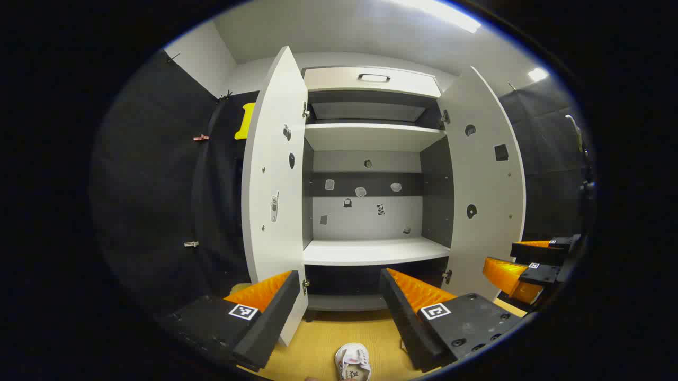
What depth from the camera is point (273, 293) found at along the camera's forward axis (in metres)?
0.099

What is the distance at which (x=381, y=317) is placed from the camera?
44.8cm

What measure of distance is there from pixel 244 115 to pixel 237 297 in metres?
1.129

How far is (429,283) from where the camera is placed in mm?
486

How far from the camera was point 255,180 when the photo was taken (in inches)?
8.38

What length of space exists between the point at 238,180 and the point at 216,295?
865 millimetres

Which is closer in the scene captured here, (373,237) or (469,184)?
(469,184)

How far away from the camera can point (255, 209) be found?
21.0 cm

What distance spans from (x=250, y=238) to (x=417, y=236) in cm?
69.6

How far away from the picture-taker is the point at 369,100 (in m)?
0.556

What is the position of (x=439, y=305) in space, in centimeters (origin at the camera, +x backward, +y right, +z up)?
(-6.3, 5.9, -7.5)

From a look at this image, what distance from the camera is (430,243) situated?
530 millimetres

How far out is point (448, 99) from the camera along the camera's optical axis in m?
0.387

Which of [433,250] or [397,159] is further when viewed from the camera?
[397,159]

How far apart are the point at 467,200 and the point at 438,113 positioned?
373mm

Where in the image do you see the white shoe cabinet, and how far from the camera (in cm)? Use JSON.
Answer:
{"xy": [371, 251], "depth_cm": 51.0}

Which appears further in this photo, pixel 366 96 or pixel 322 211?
pixel 322 211

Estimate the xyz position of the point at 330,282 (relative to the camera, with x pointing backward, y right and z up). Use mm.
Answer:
(-578, -32, -405)

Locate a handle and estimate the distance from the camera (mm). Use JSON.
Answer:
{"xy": [374, 78], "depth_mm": 482}
